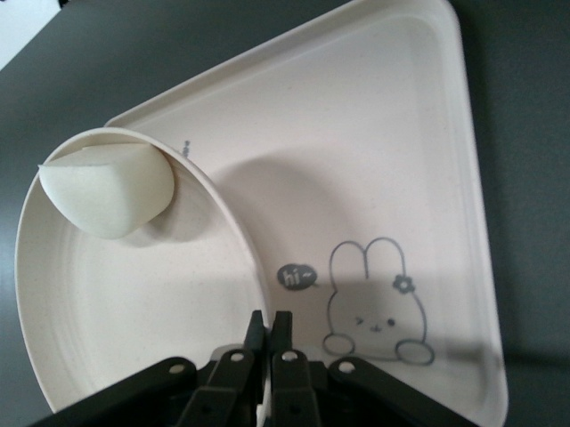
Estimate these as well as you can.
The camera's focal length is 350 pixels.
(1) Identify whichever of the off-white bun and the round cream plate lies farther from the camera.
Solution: the round cream plate
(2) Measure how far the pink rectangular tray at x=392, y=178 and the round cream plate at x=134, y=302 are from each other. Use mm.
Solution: around 163 mm
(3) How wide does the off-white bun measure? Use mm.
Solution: around 56 mm
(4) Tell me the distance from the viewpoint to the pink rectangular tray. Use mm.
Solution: around 173 mm
